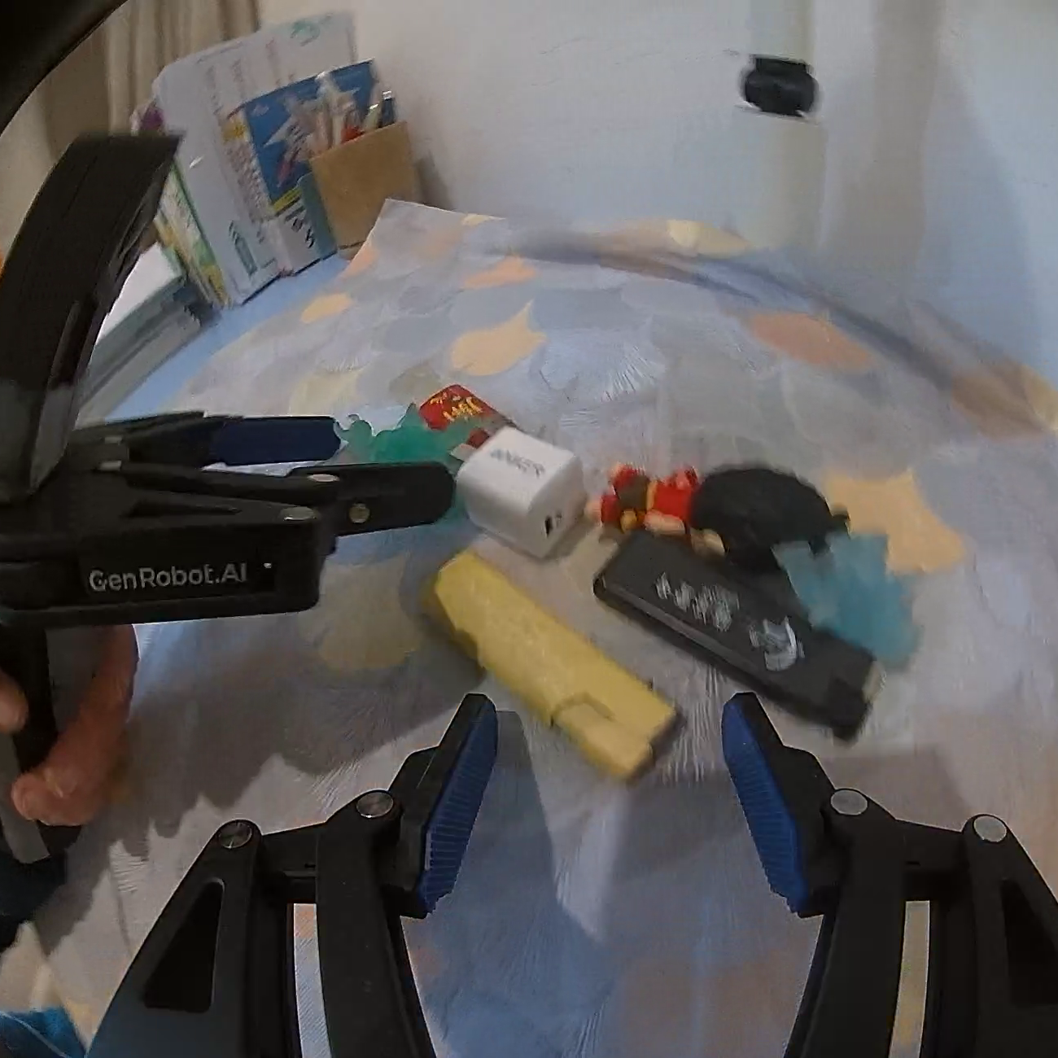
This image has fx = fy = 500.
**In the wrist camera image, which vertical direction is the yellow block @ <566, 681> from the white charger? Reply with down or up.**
down

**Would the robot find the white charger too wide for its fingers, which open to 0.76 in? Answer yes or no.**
yes

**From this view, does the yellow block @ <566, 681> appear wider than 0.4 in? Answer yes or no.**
yes

